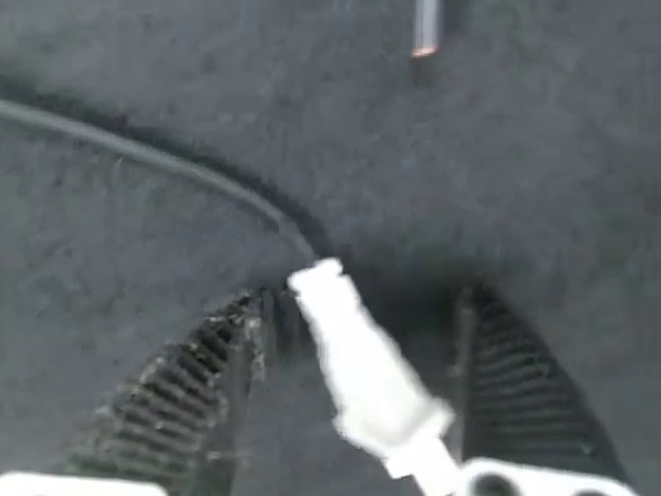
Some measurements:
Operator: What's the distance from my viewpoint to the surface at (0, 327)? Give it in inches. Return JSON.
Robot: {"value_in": 4.5}
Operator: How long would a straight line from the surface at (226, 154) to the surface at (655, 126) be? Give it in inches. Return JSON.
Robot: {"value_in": 3.0}
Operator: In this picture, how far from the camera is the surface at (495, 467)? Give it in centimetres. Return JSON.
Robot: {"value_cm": 8.1}
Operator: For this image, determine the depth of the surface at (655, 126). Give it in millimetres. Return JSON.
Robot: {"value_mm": 102}
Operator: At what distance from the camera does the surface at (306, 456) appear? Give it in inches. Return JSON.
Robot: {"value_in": 5.3}
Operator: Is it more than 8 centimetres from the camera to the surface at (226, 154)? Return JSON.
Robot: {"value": true}
